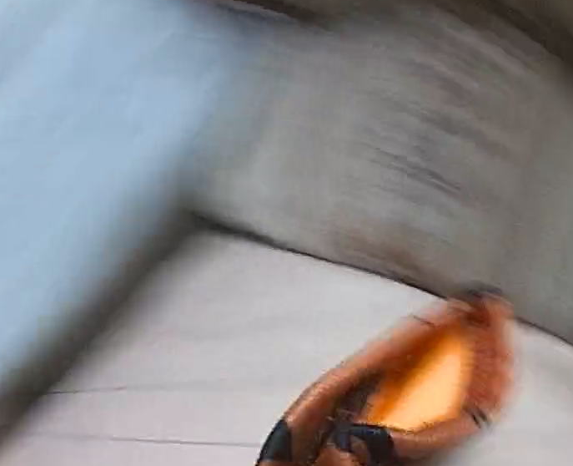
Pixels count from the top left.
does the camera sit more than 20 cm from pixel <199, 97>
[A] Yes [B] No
A
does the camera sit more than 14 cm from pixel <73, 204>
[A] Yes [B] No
A
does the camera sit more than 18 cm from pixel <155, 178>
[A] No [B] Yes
B
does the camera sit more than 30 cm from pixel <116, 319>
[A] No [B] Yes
B
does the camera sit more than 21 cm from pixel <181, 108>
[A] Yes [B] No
A
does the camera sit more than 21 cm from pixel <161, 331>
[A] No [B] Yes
B
